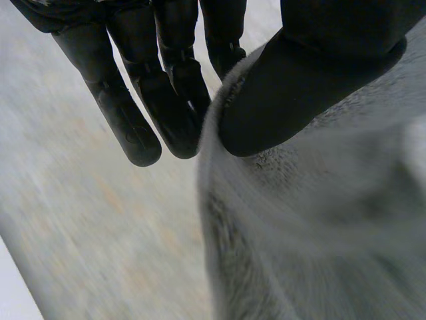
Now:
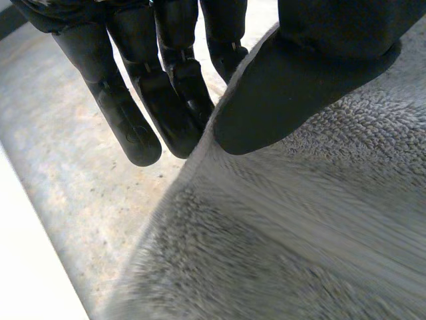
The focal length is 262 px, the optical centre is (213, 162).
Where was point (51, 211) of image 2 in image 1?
out of view
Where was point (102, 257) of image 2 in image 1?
[33, 203]
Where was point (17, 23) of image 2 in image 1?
out of view
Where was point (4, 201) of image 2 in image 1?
out of view
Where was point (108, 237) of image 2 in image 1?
[41, 185]
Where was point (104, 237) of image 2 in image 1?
[37, 184]
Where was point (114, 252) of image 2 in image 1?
[48, 200]
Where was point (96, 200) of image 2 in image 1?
[31, 146]
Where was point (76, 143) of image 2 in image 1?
[11, 82]
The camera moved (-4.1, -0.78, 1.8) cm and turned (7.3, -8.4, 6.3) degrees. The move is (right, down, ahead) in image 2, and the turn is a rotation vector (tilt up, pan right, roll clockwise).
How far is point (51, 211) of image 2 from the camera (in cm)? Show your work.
In image 1: out of view, so can't triangulate
Depth by eye ≈ 64.5 cm
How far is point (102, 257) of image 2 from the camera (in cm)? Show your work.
In image 1: (33, 203)
Lens distortion: small
Without the rotation = (33, 203) rotated by (-7.3, 8.4, -6.3) degrees = (87, 250)
Parallax in x = 87 − 102 = -15 px
Pixels from centre = 87 − 213 = -126 px
Depth = (focal length × move right − pixels from centre × move ahead) ÷ parallax = (262 × (-4.1) − (-126) × 1.8) ÷ (-15) = (-1074.2 − (-226.8)) ÷ (-15) = -847.4 ÷ (-15) = 56.5 cm
